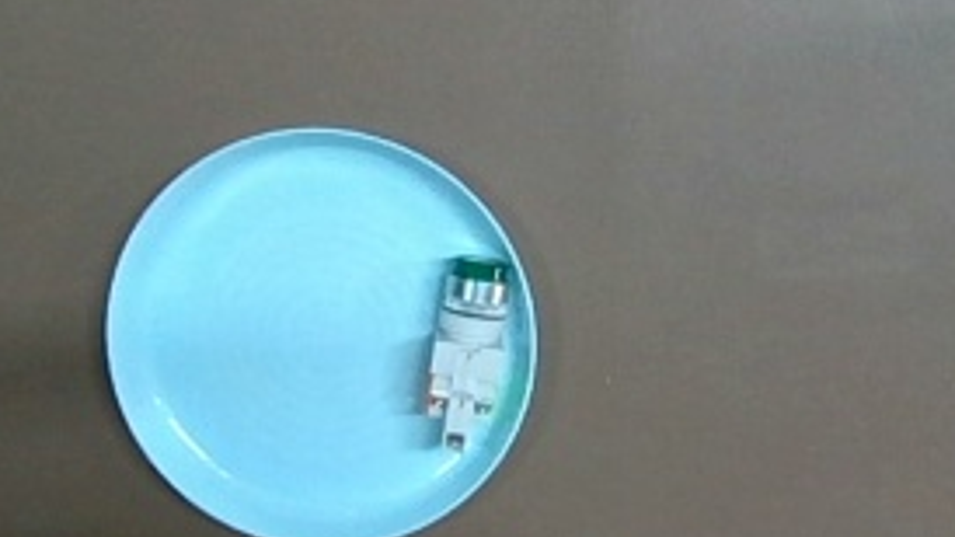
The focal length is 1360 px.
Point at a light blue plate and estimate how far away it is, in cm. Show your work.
Position in the image: (277, 294)
Edges: (109, 339), (535, 339)
Size in pixels = 535 - 109 = 426 px
True size ≈ 18.5 cm
Distance = focal length * true size / size in pixels = 1360 * 18.5 / 426 = 59.1 cm
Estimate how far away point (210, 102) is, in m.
0.576
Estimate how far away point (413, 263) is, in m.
0.589
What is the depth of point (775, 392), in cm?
60.8
